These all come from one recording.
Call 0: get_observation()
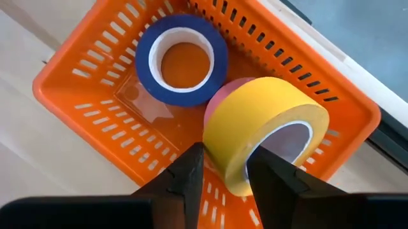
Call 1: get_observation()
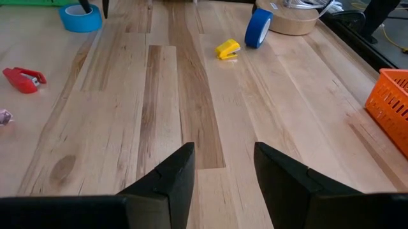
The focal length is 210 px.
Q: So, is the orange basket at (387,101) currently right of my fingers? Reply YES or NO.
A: YES
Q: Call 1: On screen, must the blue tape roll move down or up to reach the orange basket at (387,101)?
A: down
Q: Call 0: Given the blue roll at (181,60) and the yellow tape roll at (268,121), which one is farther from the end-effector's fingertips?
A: the blue roll
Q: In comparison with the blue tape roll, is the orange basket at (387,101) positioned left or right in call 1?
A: right
